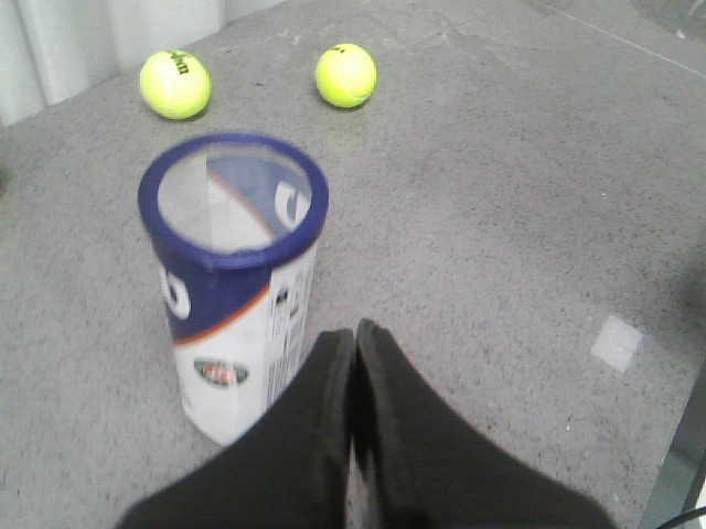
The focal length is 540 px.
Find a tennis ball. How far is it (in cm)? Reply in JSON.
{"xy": [174, 82], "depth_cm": 51.8}
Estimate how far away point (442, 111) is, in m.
0.63
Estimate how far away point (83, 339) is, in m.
0.40
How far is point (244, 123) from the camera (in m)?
0.57
